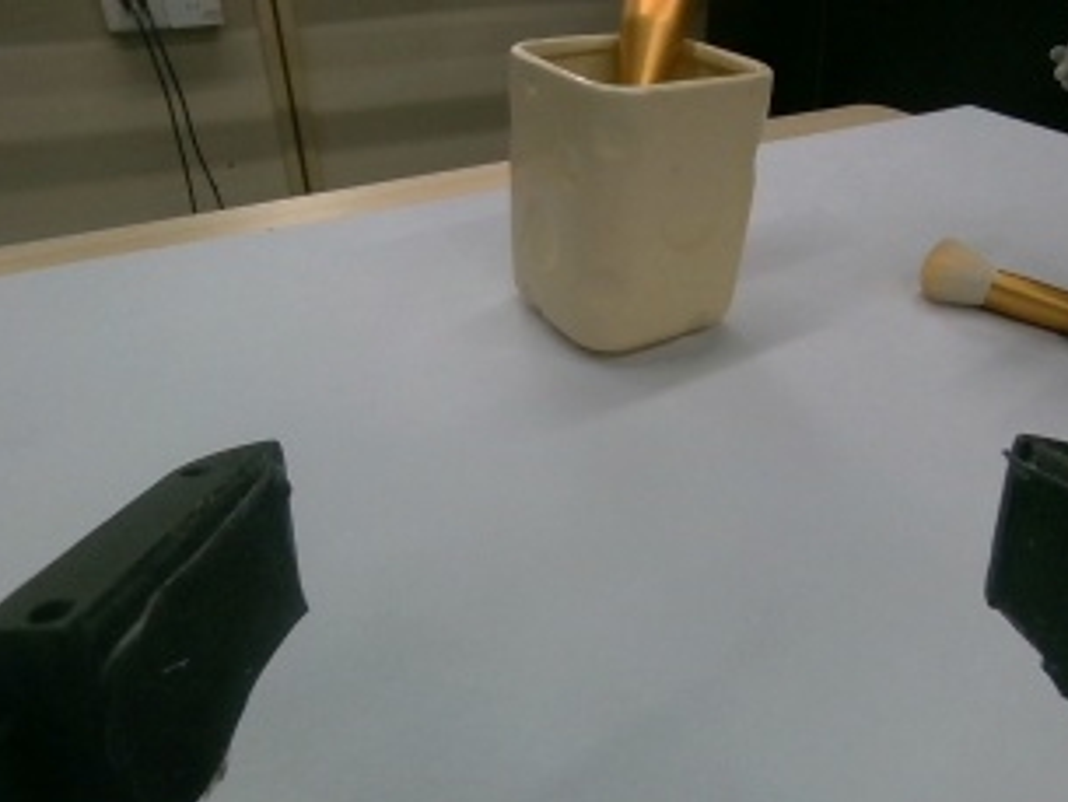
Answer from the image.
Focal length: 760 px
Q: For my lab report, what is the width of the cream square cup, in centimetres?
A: That'd be about 9.6 cm.
